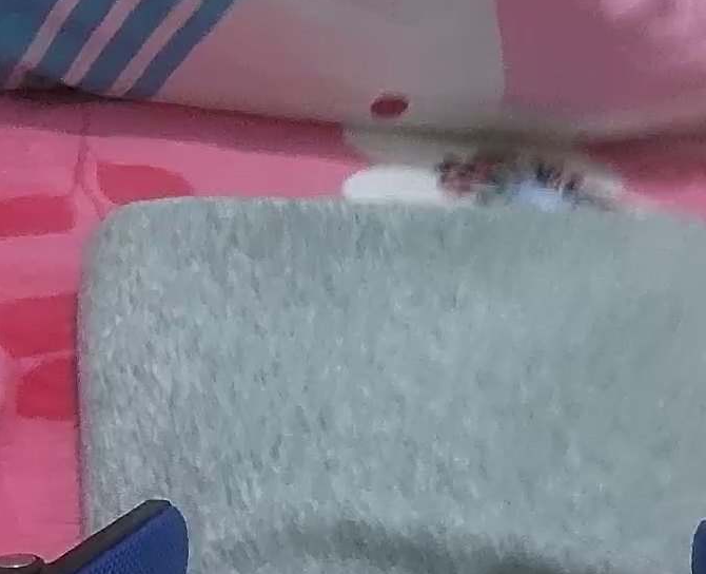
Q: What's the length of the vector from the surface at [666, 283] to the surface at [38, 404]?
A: Around 23.1 cm, point to point.
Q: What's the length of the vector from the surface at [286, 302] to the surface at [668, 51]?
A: Around 37.5 cm, point to point.
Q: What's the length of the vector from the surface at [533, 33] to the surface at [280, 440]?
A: Around 33.9 cm, point to point.
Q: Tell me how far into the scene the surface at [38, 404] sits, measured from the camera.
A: Somewhere near 20.4 cm.
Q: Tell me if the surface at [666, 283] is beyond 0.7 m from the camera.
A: No
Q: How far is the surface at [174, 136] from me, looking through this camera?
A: About 42.6 cm.
